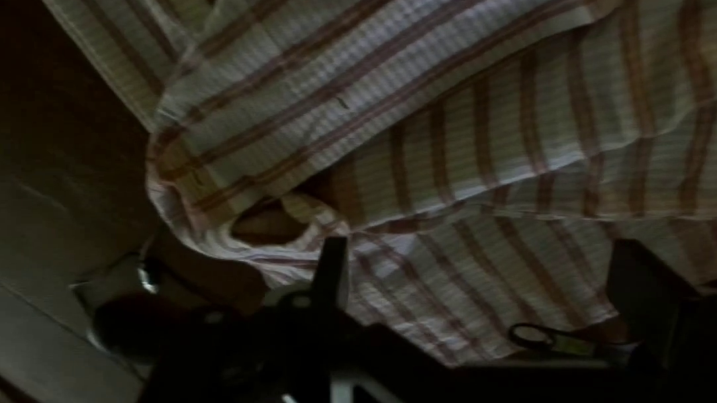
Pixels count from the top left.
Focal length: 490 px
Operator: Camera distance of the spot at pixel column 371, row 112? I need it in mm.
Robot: It's roughly 292 millimeters from the lens.
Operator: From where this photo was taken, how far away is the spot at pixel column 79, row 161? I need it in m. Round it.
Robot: I'd estimate 0.41 meters.
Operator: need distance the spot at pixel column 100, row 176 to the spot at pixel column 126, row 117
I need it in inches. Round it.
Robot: Somewhere around 3 inches.
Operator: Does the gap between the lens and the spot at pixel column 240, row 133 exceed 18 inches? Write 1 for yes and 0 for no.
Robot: 0
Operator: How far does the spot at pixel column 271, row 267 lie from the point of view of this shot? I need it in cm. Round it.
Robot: Close to 37 centimeters.
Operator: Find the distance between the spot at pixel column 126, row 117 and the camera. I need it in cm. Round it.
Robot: Around 38 centimeters.
